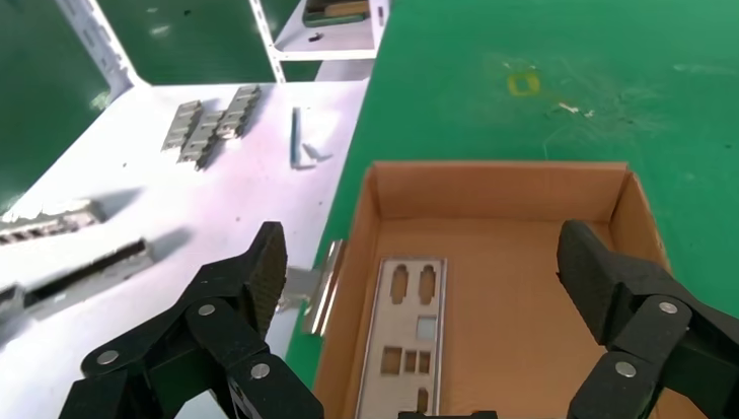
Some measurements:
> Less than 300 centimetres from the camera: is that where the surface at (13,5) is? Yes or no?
Yes.
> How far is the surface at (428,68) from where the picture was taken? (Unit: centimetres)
It's 48.4 centimetres away.
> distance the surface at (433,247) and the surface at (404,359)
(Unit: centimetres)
My estimate is 8.7 centimetres.
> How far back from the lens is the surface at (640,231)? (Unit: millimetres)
266 millimetres, roughly.
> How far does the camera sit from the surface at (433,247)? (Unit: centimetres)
Maybe 32.4 centimetres.
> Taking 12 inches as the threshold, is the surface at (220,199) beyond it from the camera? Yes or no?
Yes.
